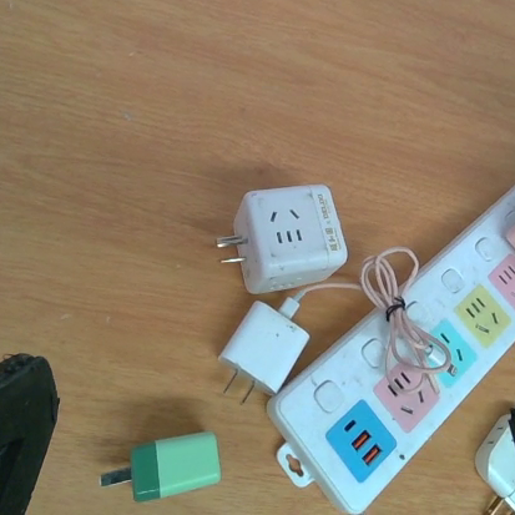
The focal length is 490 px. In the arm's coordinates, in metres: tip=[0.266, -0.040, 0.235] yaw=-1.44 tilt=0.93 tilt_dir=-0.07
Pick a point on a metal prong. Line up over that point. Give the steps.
Metal prong: pixel (120, 476)
Where the gripper would land: (181, 427)
Offset right in the picture ≈ -0.032 m
Offset up in the picture ≈ -0.026 m
Picture right, in the arm's axes = (cos(yaw), sin(yaw)) = (cos(-1.44), sin(-1.44)) = (0.130, -0.991)
Picture up, in the arm's axes = (-sin(yaw), cos(yaw)) = (0.991, 0.130)
Move = offset right × picture right + offset up × picture up = -0.032 × (0.130, -0.991) + (-0.026) × (0.991, 0.130) = (-0.030, 0.028) m
New position = tip + move = (0.266, -0.040) + (-0.030, 0.028) = (0.236, -0.012) m
Distance to move = √((-0.030)² + 0.028²) = 0.041 m
Lined up before the move (within 0.02 m)? 0.041 ≥ 0.02, so no
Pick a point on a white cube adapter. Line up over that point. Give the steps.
White cube adapter: pixel (288, 240)
Where the gripper would land: (181, 427)
Offset right in the picture ≈ 0.049 m
Offset up in the picture ≈ 0.104 m
Picture right, in the arm's axes = (cos(yaw), sin(yaw)) = (cos(-1.44), sin(-1.44)) = (0.130, -0.991)
Picture up, in the arm's axes = (-sin(yaw), cos(yaw)) = (0.991, 0.130)
Move = offset right × picture right + offset up × picture up = 0.049 × (0.130, -0.991) + 0.104 × (0.991, 0.130) = (0.109, -0.035) m
New position = tip + move = (0.266, -0.040) + (0.109, -0.035) = (0.375, -0.075) m
Distance to move = √(0.109² + (-0.035)²) = 0.114 m
Lined up before the move (within 0.02 m)? 0.114 ≥ 0.02, so no
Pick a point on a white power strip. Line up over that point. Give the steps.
White power strip: pixel (352, 430)
Where the gripper would land: (181, 427)
Offset right in the picture ≈ 0.099 m
Offset up in the picture ≈ -0.001 m
Picture right, in the arm's axes = (cos(yaw), sin(yaw)) = (cos(-1.44), sin(-1.44)) = (0.130, -0.991)
Picture up, in the arm's axes = (-sin(yaw), cos(yaw)) = (0.991, 0.130)
Move = offset right × picture right + offset up × picture up = 0.099 × (0.130, -0.991) + (-0.001) × (0.991, 0.130) = (0.012, -0.098) m
New position = tip + move = (0.266, -0.040) + (0.012, -0.098) = (0.278, -0.138) m
Distance to move = √(0.012² + (-0.098)²) = 0.099 m
Lined up before the move (within 0.02 m)? 0.099 ≥ 0.02, so no
